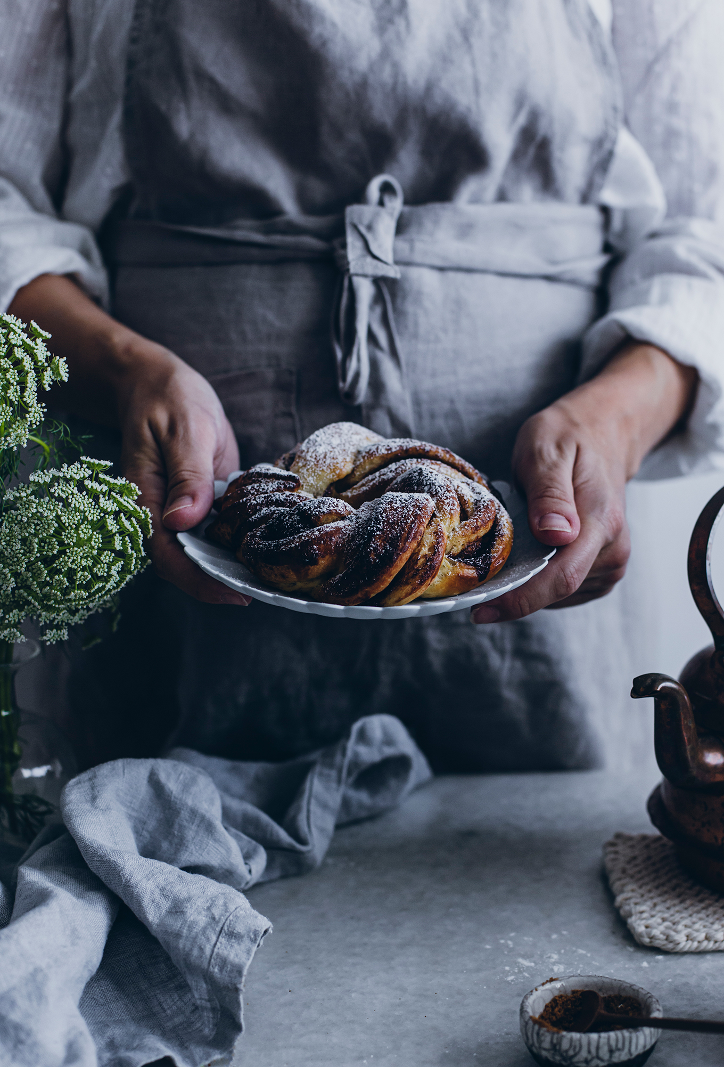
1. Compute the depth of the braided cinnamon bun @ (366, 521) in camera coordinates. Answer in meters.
~0.701 meters
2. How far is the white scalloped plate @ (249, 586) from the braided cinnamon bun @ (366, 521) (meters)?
~0.077 meters
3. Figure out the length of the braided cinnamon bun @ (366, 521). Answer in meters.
~0.172 meters
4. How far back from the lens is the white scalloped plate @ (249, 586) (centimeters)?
~68.2 centimeters
